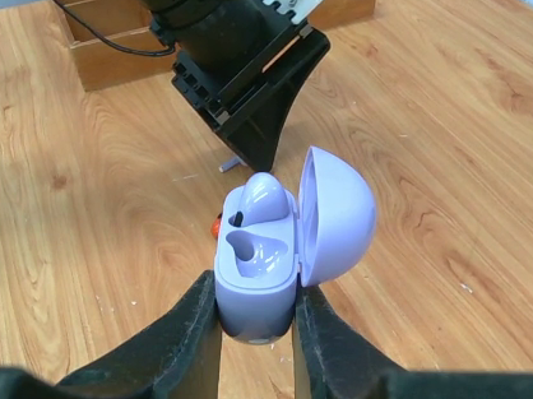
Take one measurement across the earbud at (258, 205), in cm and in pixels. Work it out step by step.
Physical size ~ 1.4 cm
Opposite edges: (252, 176), (262, 223)
Size in pixels = sqrt((262 - 252)**2 + (223 - 176)**2) = 48 px
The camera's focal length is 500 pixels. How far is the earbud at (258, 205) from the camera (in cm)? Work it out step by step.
Distance = focal length * physical size / size in pixels = 500 * 1.4 / 48 = 14.6 cm
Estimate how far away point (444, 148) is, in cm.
44.4
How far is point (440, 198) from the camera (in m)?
0.404
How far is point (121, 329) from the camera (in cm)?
32.5
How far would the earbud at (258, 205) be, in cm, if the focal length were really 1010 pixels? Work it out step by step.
Distance = focal length * physical size / size in pixels = 1010 * 1.4 / 48 = 29.5 cm
